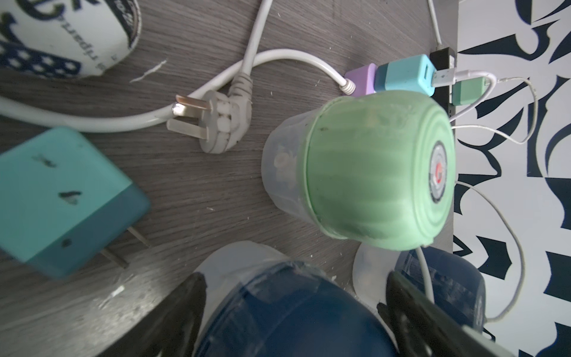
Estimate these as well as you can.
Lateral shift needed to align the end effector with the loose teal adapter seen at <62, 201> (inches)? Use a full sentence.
With respect to the gripper tips, the lateral displacement of the loose teal adapter seen at <62, 201> is 3.4 in left.
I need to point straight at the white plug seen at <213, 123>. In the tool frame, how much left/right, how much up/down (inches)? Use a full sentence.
To line the gripper up with the white plug seen at <213, 123> in its own frame, it should move 1.7 in left and 2.4 in up.
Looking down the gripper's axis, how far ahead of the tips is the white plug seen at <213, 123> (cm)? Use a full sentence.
Along where the gripper points, the separation between its tips and the white plug seen at <213, 123> is 4.6 cm.
